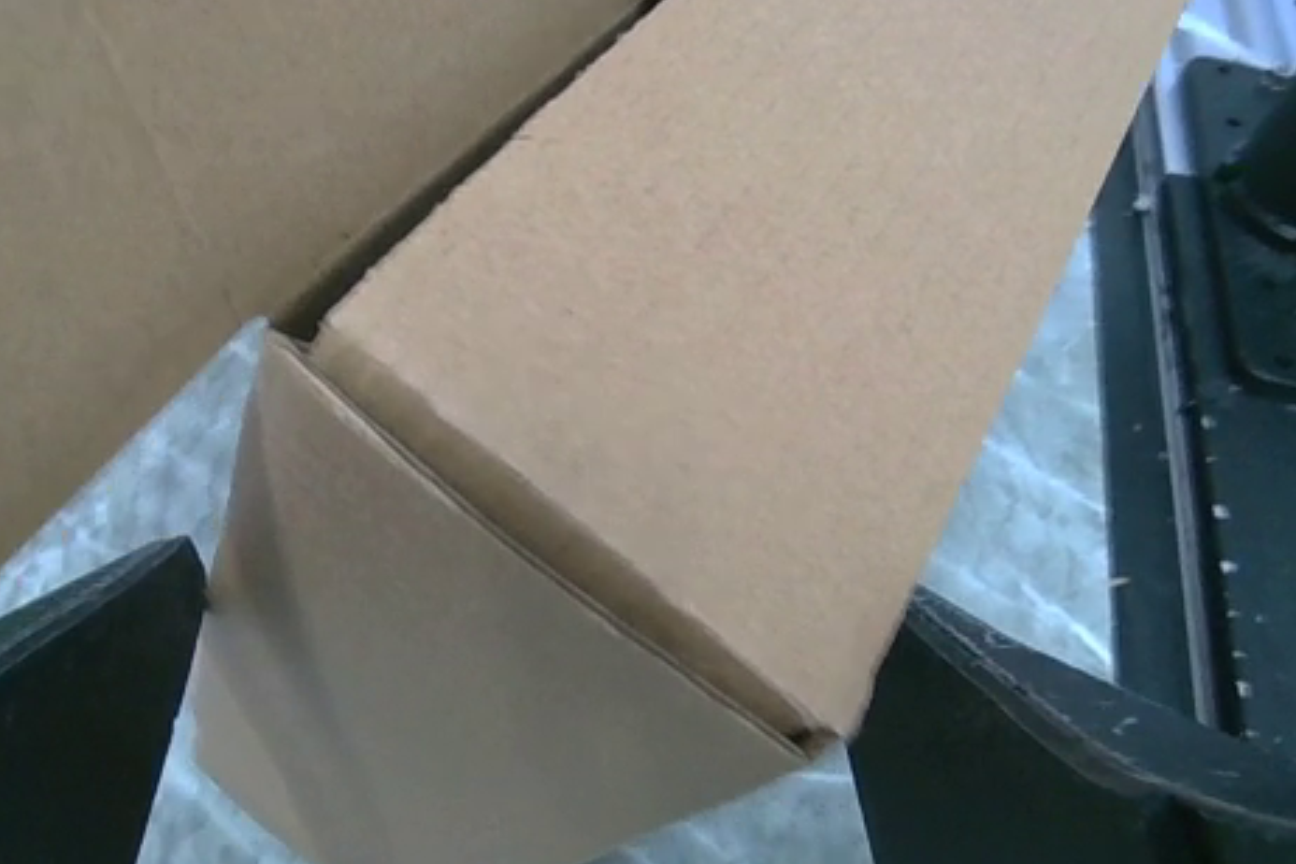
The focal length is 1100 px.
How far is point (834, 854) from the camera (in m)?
0.267
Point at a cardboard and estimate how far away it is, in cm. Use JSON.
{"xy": [596, 495], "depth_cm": 9.6}
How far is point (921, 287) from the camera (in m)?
0.123
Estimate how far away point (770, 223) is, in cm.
11.8
